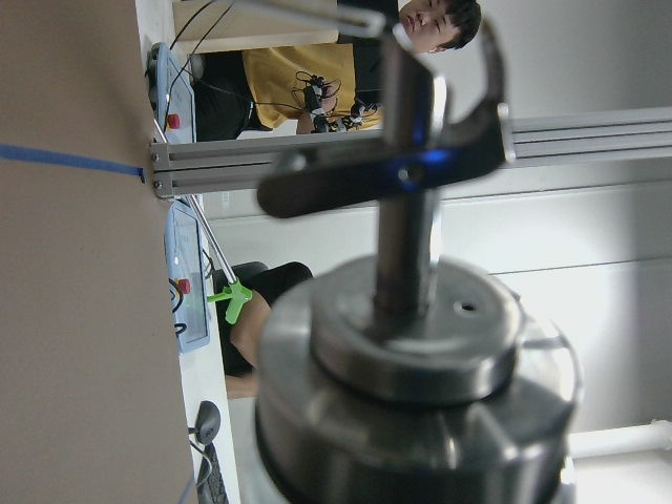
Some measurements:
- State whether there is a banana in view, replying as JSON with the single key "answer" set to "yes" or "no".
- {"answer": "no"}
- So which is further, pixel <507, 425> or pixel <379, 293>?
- pixel <379, 293>
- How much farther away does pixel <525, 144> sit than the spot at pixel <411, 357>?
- roughly 48.9 cm
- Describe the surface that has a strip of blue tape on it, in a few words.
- A flat brown surface
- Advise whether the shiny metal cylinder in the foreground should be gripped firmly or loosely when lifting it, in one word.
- Firmly
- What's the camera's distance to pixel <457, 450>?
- roughly 11.3 cm
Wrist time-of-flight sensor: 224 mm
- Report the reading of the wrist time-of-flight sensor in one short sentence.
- The wrist time-of-flight sensor reads 224 mm.
